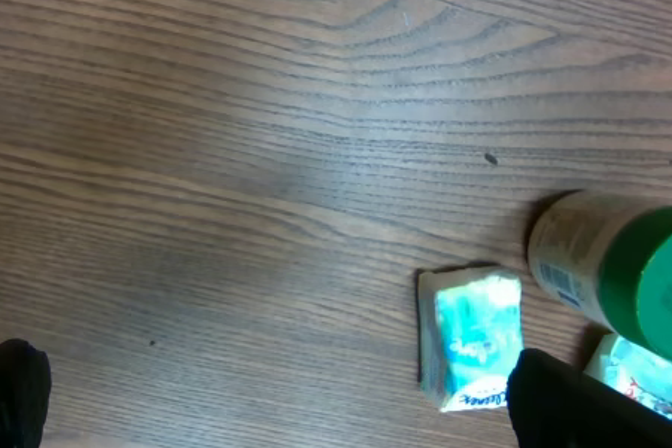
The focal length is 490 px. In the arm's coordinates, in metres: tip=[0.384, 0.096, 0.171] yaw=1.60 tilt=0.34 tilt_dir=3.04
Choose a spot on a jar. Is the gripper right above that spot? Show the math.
Jar: pixel (639, 259)
Going straight down, the gripper lands at: (259, 223)
Error right in the image ≈ 0.157 m
Error up in the image ≈ -0.002 m
Image right, in the arm's axes = (cos(yaw), sin(yaw)) = (cos(1.60), sin(1.60)) = (-0.029, 1.000)
Image up, in the arm's axes = (-sin(yaw), cos(yaw)) = (-1.000, -0.029)
Move = error right × image right + error up × image up = 0.157 × (-0.029, 1.000) + (-0.002) × (-1.000, -0.029) = (-0.003, 0.157) m
Goal = tip + move = (0.384, 0.096) + (-0.003, 0.157) = (0.381, 0.253) m
Distance to move = √((-0.003)² + 0.157²) = 0.157 m
Lined up (within 0.02 m)? 0.157 ≥ 0.02, so no
